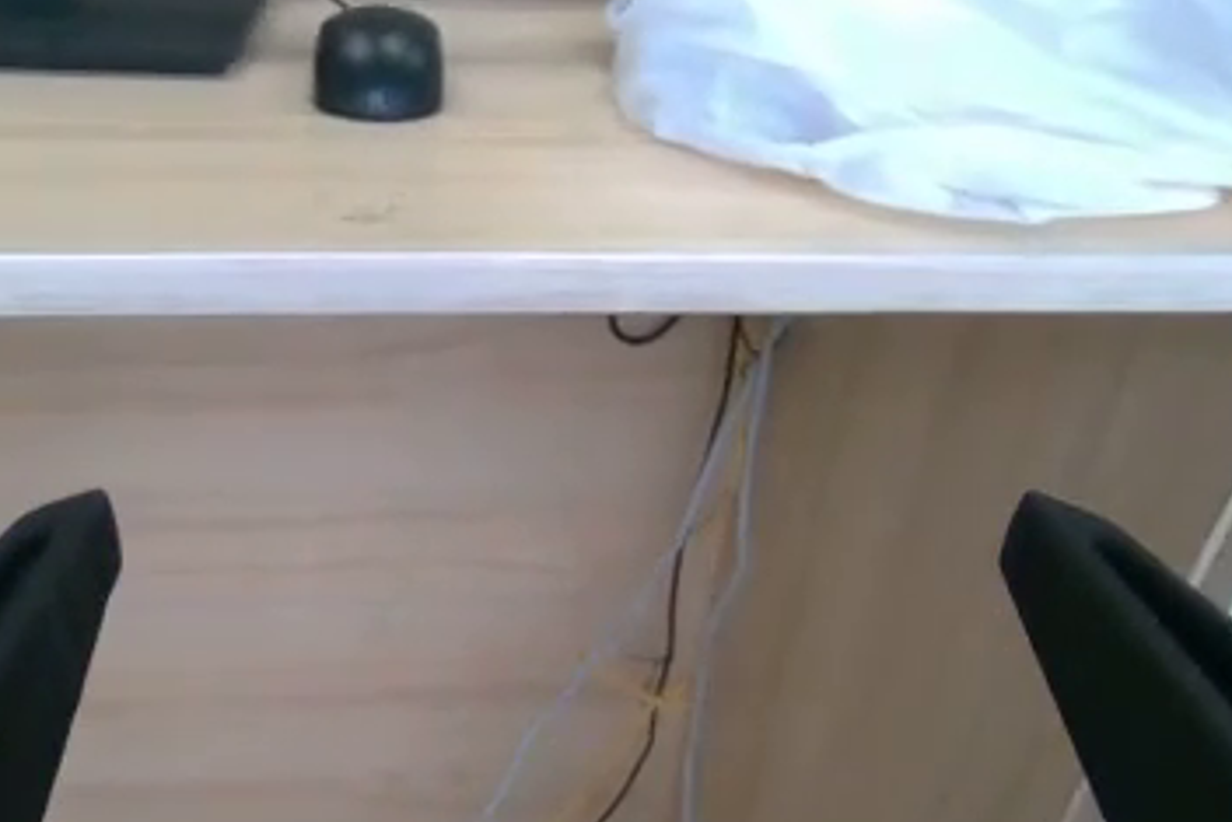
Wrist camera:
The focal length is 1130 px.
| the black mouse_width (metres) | 0.049 |
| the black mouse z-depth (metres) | 0.431 |
